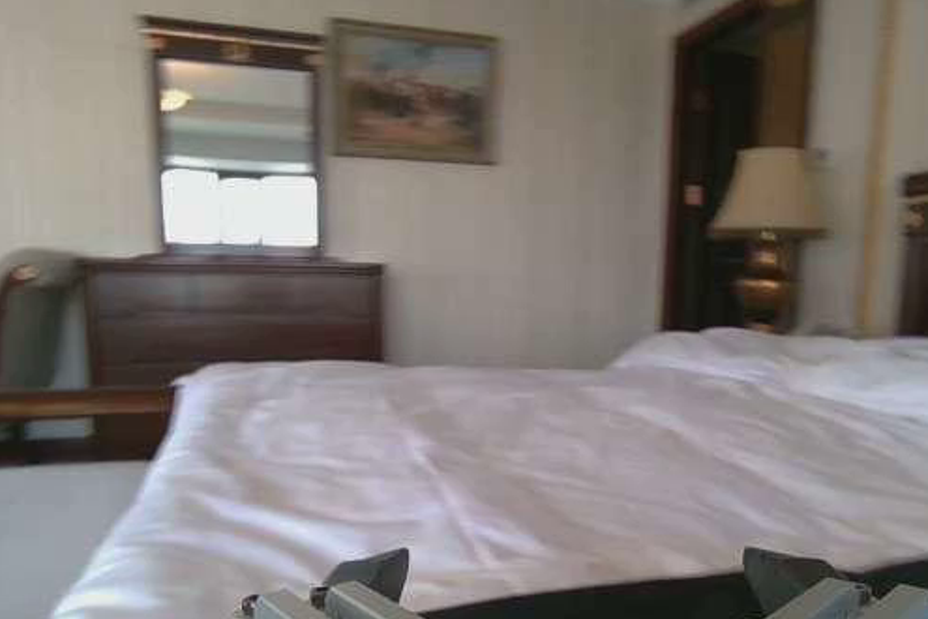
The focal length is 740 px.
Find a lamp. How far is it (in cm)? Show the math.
Location: (769, 207)
Endpoints: (742, 303), (791, 149)
Apparent size = √((791 − 742)² + (303 − 149)²) = 162 px
Actual size ≈ 57.8 cm
Depth = focal length × actual size / apparent size = 740 × 57.8 / 162 = 264.0 cm
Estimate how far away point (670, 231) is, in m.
3.952
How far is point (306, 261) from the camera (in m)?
3.160
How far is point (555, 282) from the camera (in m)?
3.900
